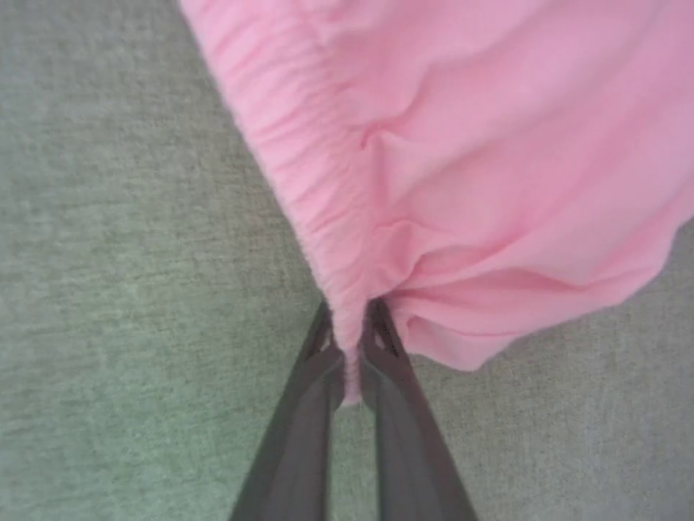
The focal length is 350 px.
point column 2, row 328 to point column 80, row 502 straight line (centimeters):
5.0
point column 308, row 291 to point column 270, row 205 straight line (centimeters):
2.5
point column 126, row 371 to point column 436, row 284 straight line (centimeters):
8.5
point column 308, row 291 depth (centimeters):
9.9
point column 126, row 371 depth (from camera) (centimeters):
9.2
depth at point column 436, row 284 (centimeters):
10.0
